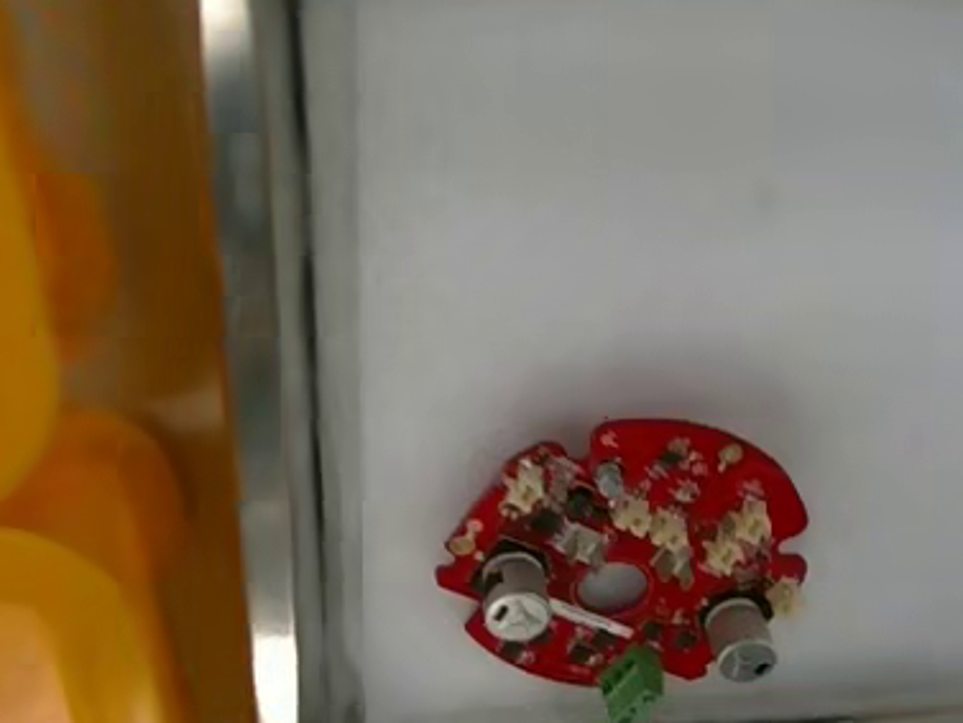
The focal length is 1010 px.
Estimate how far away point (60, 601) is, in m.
0.175
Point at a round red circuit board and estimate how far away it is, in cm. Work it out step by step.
Location: (693, 517)
Edge pixels: (449, 559), (786, 543)
Size in the image = √((786 − 449)² + (559 − 543)²) = 337 px
True size ≈ 8.6 cm
Distance = focal length × true size ÷ size in the image = 1010 × 8.6 ÷ 337 = 25.8 cm
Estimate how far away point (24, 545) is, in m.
0.171
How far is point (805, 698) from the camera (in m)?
0.291
